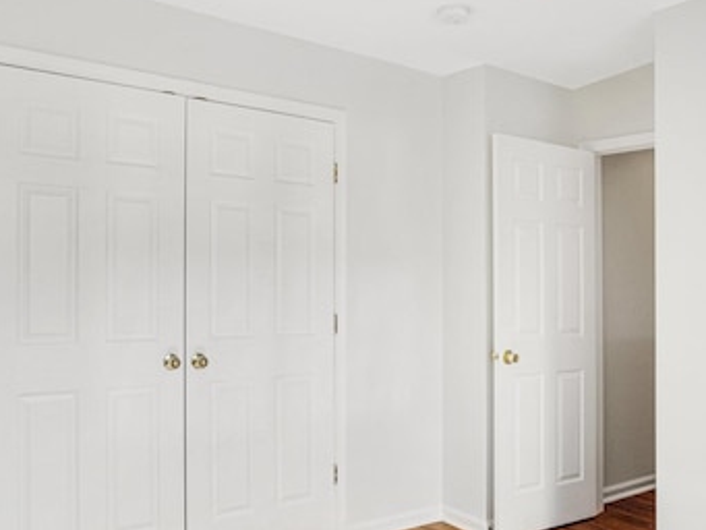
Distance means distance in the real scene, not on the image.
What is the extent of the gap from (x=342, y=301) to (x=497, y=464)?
114 centimetres

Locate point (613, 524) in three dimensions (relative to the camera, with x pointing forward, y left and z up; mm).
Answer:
(3625, -1436, -1433)

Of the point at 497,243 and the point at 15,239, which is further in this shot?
the point at 497,243

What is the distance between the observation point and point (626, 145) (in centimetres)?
371

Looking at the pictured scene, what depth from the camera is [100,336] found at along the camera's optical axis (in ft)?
8.73

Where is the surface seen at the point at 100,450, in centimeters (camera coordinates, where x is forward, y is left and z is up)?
(265, 101, -74)

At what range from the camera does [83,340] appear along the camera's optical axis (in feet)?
8.61

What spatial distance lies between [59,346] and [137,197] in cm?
67

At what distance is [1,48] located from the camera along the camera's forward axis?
252cm

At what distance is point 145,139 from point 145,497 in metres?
1.48

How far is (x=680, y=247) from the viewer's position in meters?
2.68

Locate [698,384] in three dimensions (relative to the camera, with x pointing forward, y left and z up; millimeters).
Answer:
(2597, -1344, -466)

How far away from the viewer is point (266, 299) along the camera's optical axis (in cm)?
311

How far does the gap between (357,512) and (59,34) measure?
2.53 metres

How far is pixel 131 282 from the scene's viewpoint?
2.74 meters

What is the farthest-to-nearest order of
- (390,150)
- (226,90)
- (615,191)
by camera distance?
(615,191), (390,150), (226,90)

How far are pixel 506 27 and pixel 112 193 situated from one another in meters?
1.86

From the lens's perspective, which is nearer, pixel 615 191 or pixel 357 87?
pixel 357 87

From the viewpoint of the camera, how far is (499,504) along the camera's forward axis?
3334 millimetres

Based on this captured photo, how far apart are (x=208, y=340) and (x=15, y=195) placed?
0.95 m

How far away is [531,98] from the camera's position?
3769 mm

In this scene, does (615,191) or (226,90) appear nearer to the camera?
(226,90)

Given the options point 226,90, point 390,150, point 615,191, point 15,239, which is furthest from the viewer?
point 615,191
